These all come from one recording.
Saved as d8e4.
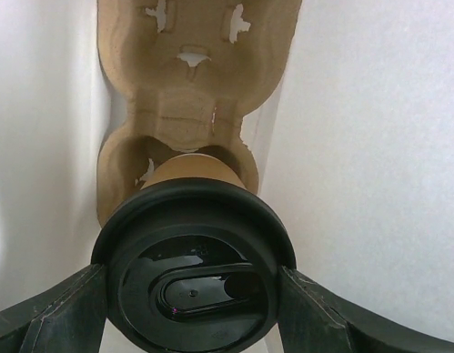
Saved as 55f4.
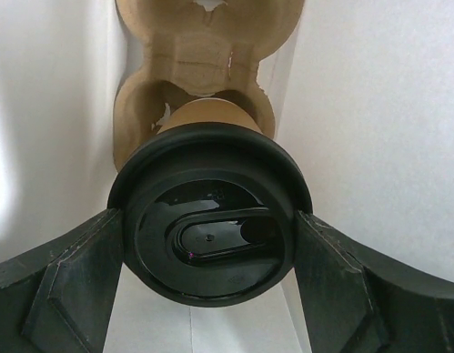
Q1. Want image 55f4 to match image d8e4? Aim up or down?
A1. up

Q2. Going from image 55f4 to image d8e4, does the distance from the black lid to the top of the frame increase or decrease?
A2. increase

